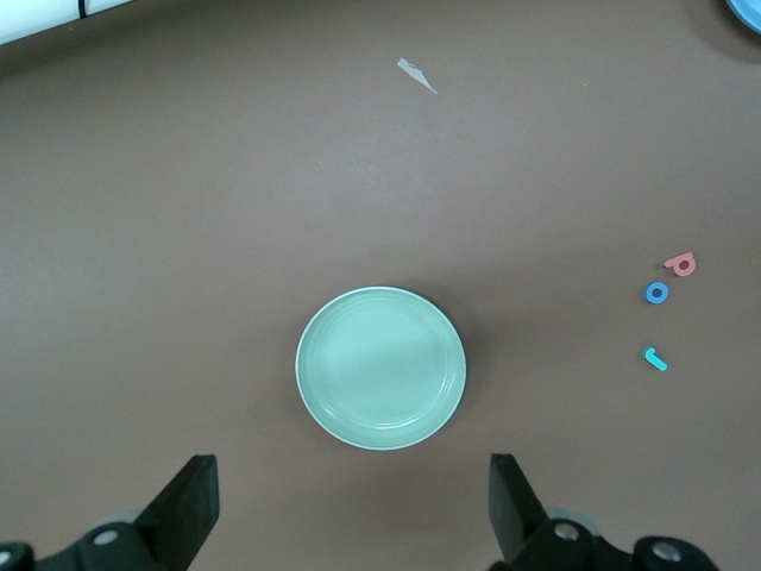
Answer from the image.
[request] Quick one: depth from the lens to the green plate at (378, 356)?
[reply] 55.2 cm
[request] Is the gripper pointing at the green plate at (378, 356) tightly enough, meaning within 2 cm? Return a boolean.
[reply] false
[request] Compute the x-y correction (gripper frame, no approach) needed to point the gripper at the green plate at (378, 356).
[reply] 0.3 cm to the right, then 5.0 cm down
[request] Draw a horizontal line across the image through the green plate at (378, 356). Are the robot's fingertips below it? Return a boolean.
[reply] true
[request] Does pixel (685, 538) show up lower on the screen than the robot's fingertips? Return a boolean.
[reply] true
